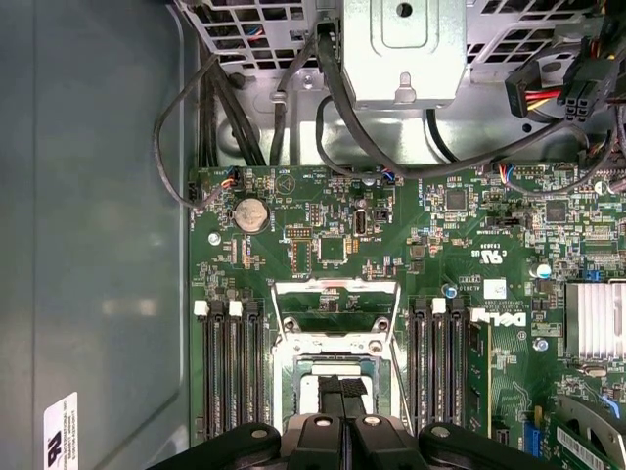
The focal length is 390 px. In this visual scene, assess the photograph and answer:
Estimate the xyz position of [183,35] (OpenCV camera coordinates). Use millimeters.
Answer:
(-79, -125, 233)

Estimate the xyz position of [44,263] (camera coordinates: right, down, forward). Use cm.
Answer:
(-8.8, 0.8, 12.5)

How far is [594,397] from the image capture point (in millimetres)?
224

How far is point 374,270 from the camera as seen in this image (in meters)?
0.233

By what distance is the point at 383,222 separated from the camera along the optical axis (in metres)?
0.232

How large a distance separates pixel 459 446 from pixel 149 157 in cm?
18.2

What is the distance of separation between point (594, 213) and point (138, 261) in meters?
0.253

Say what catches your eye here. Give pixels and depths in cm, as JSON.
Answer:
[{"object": "motherboard", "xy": [323, 220], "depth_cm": 23.5}, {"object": "finned heatsink", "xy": [597, 319], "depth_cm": 21.4}]

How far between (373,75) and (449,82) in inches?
1.18

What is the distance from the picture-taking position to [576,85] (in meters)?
0.144

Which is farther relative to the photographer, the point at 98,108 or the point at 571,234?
the point at 571,234

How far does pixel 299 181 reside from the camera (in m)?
0.236

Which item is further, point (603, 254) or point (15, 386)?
point (603, 254)

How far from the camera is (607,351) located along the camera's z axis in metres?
0.215

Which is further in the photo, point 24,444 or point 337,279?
point 337,279

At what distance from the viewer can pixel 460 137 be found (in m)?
0.243

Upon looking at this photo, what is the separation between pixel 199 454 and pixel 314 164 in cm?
18.8

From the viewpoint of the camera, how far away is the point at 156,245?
0.204 metres
